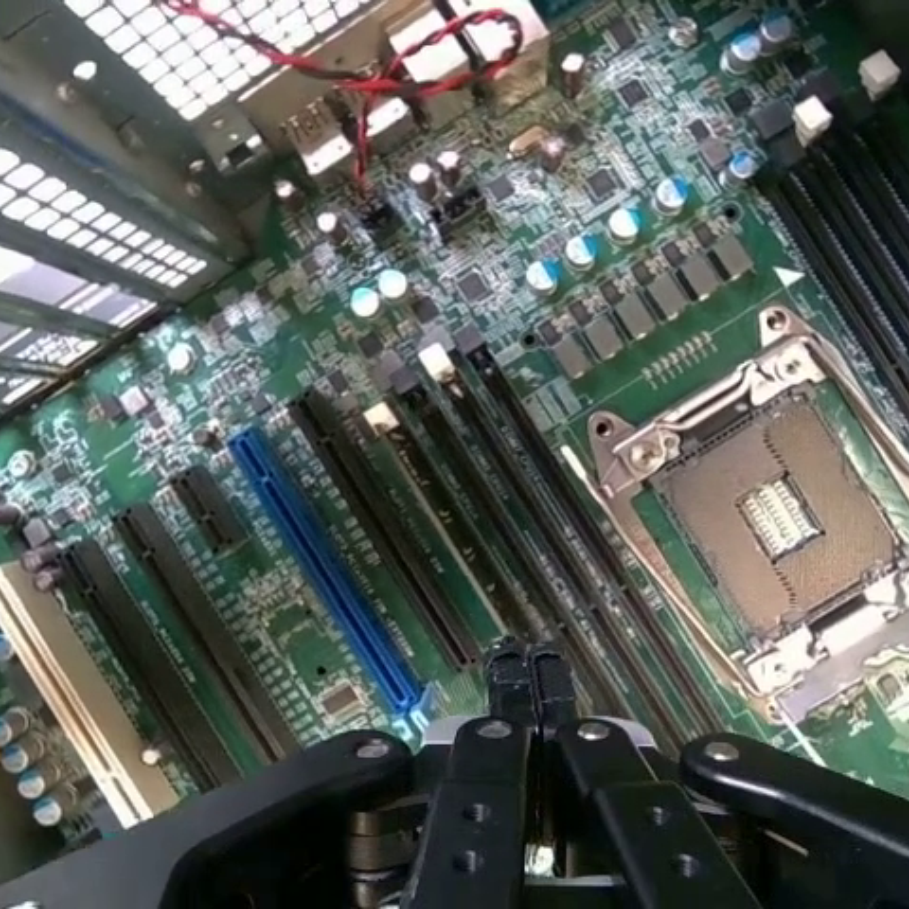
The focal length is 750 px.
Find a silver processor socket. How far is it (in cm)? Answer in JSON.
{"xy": [794, 512], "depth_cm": 20.8}
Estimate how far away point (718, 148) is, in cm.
20.6
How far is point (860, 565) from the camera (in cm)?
20.7
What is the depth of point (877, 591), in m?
0.206
